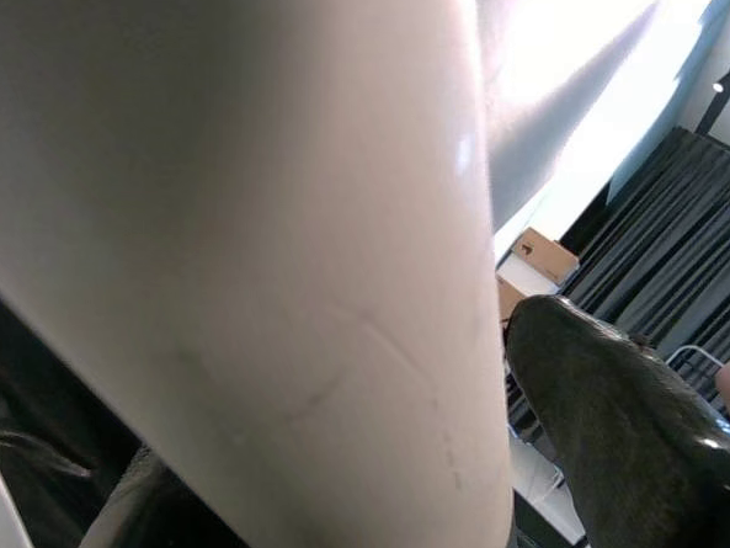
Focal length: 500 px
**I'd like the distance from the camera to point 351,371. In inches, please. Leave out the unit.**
2.1

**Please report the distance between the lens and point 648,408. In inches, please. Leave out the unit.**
2.4

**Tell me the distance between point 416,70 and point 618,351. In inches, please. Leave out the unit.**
2.0

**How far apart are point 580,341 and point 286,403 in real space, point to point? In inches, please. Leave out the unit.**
1.9

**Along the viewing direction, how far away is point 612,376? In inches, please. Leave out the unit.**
2.7

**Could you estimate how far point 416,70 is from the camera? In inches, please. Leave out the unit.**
1.9

